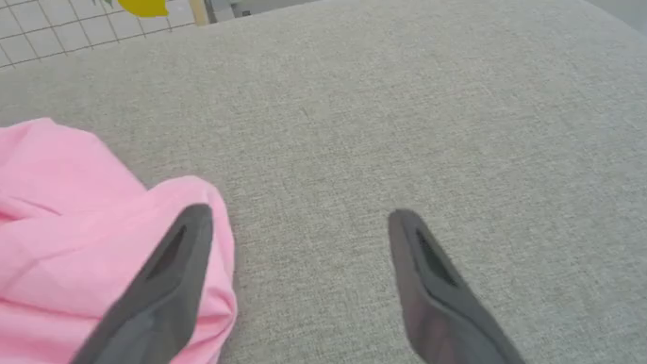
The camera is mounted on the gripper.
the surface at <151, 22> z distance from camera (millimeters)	828
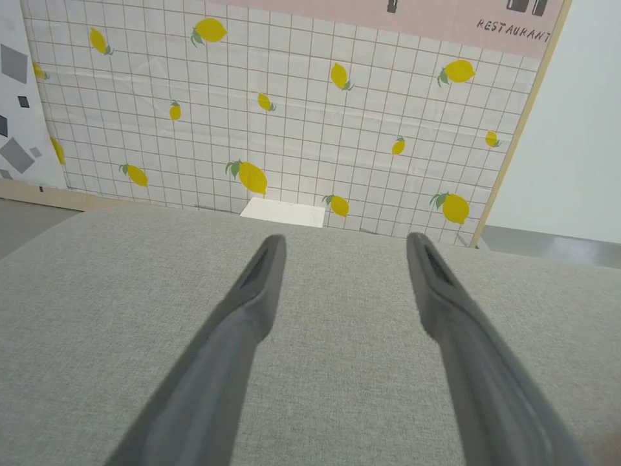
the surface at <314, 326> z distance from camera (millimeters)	271
